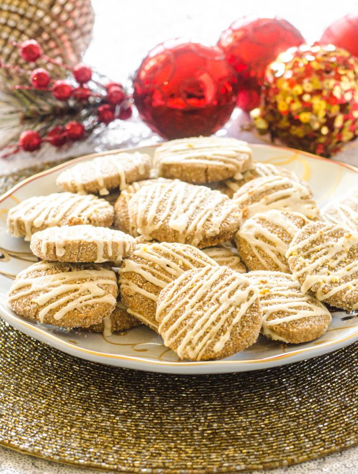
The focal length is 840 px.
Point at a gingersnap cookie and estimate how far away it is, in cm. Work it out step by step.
Pixel: (184, 214)
Edges: (128, 207), (239, 221)
Apparent size = √((239 - 128)² + (221 - 207)²) = 112 px
True size ≈ 5.7 cm
Depth = focal length × true size / apparent size = 840 × 5.7 / 112 = 42.8 cm
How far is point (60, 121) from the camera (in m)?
0.56
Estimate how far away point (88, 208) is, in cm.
43.9
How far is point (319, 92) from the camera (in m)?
0.50
